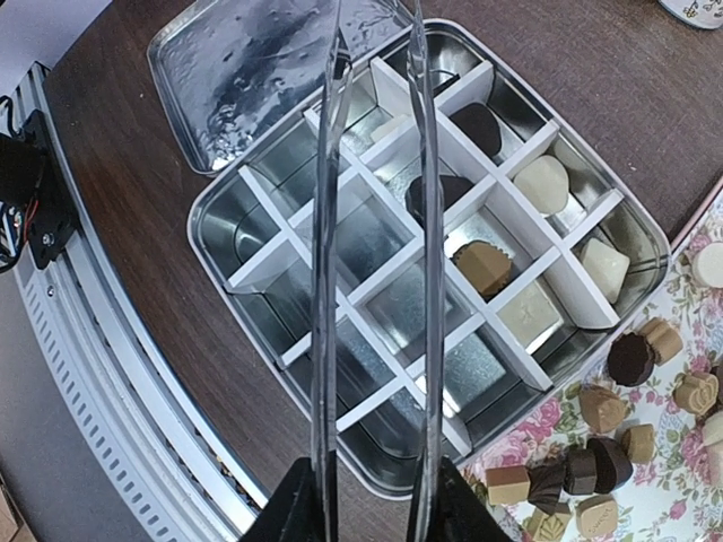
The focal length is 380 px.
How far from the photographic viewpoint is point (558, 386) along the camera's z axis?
14.4cm

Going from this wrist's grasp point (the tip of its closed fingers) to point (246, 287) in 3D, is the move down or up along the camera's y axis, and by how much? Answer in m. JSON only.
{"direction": "up", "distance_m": 0.044}

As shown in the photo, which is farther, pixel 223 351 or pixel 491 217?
pixel 223 351

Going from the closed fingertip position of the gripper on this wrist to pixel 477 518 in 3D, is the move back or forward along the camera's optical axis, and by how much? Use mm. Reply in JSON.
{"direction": "back", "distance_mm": 31}

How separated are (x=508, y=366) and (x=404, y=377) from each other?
70mm

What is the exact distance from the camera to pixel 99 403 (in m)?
0.244

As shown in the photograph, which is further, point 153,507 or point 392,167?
point 153,507

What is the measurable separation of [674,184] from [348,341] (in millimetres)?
236

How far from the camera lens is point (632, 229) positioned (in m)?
0.163

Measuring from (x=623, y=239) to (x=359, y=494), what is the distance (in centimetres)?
21.2

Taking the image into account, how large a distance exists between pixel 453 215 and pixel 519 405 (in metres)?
0.094

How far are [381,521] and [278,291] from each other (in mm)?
157

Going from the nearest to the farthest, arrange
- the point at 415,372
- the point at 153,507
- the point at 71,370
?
the point at 415,372 < the point at 153,507 < the point at 71,370

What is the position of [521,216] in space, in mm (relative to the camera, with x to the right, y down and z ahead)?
(72, -24, 169)

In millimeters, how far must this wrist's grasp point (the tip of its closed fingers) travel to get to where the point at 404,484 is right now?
86

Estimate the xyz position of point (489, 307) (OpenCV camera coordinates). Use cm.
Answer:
(5.2, 1.7, 15.8)

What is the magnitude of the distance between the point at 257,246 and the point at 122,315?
0.459ft

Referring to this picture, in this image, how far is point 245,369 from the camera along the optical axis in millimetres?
229

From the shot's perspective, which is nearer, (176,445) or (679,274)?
(679,274)

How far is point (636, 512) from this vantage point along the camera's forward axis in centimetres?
16.6

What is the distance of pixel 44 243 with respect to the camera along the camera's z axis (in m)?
0.261

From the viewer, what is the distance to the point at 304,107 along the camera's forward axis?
0.601 ft

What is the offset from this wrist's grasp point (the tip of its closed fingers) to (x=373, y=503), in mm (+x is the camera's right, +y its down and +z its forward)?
(2, 89, 113)

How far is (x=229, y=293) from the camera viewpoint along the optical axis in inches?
7.24

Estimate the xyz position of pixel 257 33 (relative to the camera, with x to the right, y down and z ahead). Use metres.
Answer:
(-0.087, -0.184, 0.255)

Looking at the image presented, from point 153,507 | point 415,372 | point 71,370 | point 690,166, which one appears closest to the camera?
point 415,372

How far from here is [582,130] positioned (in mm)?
208
